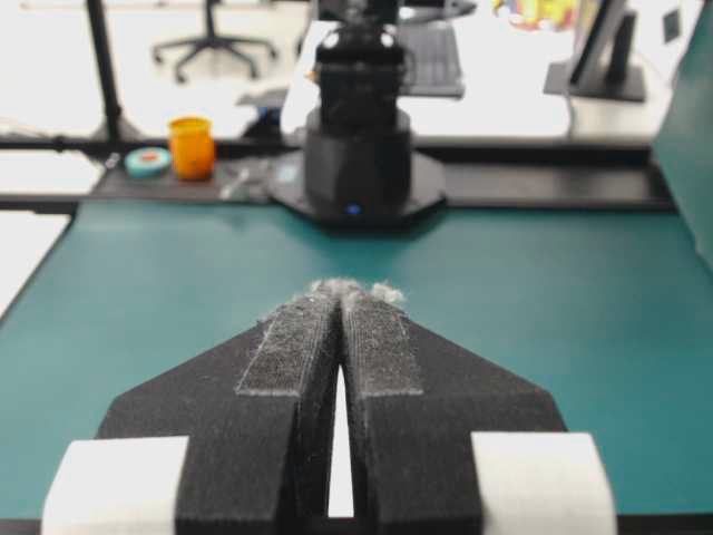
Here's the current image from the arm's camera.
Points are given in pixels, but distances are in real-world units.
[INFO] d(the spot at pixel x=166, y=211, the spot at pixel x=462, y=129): 0.44m
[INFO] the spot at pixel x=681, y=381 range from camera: 0.58m
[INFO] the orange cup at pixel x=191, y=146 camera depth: 0.85m
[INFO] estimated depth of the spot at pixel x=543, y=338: 0.63m
